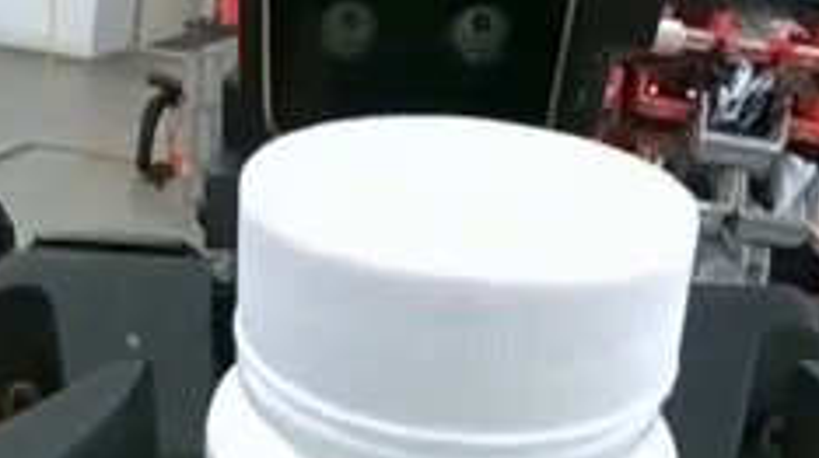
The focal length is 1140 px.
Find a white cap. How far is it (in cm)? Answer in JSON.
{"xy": [463, 274], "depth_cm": 7.5}
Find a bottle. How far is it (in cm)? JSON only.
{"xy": [439, 435], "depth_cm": 7.8}
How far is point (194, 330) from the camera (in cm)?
13.7
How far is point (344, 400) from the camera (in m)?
0.08
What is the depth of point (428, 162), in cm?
9.1
